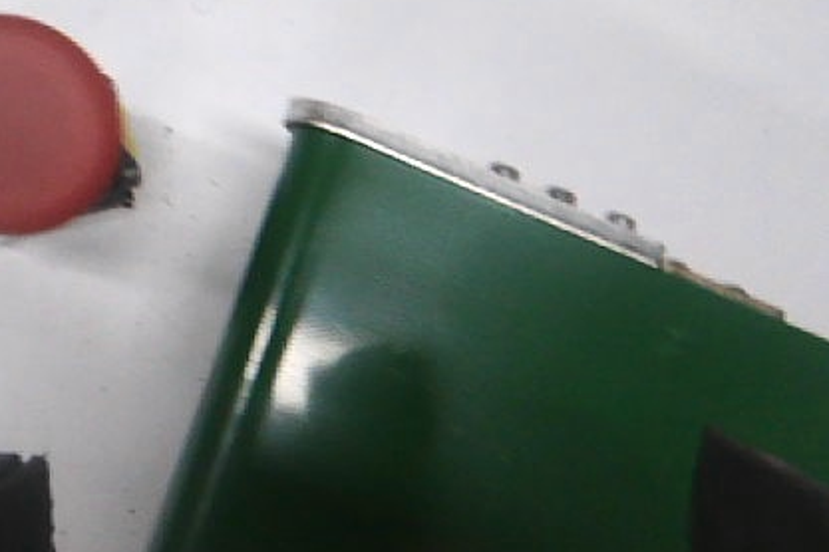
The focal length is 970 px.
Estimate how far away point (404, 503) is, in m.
0.194
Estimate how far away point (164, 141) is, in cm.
25.2
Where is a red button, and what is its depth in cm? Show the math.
Pixel: (4, 112)
Edge pixels: (5, 16), (5, 233)
Span in the image = 233 - 16 = 217 px
True span ≈ 3.8 cm
Depth = focal length · true span / span in the image = 970 · 3.8 / 217 = 17.0 cm
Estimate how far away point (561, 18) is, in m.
0.278
